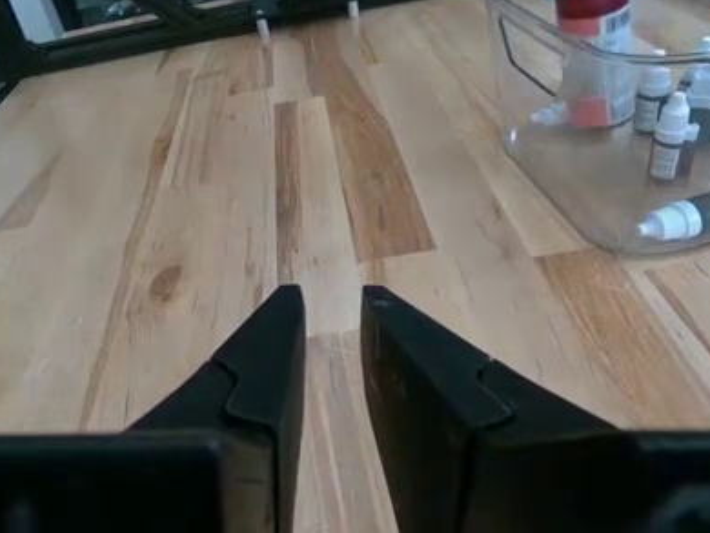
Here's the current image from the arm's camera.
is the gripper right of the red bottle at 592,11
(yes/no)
No

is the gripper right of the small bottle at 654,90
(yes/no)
No

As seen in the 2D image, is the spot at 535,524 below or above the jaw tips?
Below

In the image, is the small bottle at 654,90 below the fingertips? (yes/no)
No

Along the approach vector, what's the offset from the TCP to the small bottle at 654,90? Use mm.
215 millimeters

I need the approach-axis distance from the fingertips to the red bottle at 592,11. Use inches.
8.8 inches

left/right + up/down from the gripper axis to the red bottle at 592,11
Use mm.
153 millimeters right / 44 millimeters up

